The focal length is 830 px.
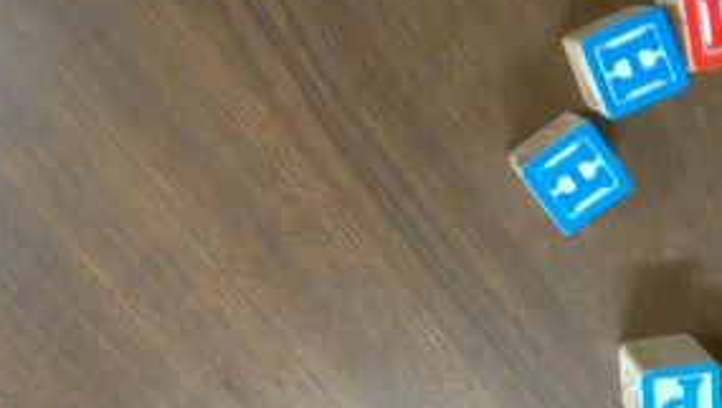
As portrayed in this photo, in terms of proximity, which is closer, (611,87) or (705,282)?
(611,87)

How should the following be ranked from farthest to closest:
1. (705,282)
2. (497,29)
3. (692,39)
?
(705,282), (497,29), (692,39)

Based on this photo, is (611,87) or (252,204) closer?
(611,87)

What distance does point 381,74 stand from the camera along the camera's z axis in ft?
1.021

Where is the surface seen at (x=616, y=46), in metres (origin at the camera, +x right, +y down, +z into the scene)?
(0.087, -0.053, 0.277)

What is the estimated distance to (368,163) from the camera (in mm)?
319

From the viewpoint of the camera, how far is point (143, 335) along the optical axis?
0.339m

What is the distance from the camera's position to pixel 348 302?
33.3 cm

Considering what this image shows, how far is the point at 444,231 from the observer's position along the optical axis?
325mm

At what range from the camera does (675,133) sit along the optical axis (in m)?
0.314

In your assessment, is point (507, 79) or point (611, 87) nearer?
point (611, 87)

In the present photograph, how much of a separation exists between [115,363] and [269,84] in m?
0.133

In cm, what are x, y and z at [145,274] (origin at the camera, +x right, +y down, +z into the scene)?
(-8.6, 2.8, 33.3)

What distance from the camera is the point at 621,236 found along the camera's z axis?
324 millimetres

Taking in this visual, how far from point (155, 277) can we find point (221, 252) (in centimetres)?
2.9

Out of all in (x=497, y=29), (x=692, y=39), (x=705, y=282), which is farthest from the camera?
(x=705, y=282)

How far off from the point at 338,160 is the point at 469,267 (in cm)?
6.8

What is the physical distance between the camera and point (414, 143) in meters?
0.317

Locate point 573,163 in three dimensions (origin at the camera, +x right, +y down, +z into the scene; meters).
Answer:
(0.075, -0.014, 0.287)

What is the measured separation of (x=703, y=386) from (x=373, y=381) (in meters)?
0.128

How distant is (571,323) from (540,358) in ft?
0.064

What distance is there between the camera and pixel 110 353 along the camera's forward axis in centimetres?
34.1

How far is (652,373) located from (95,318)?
8.68 inches
